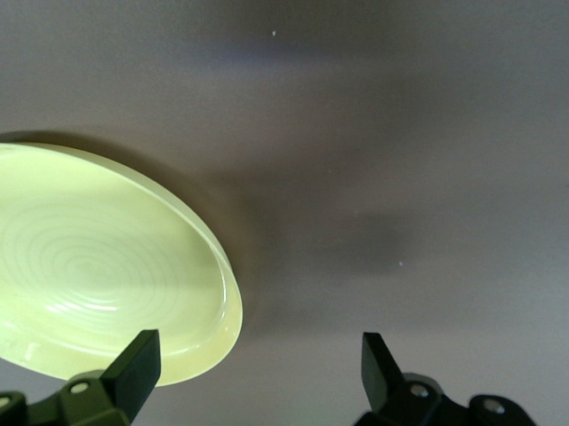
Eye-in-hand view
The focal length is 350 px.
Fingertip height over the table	0.044 m
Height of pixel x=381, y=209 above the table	0.000 m
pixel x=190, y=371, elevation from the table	0.016 m
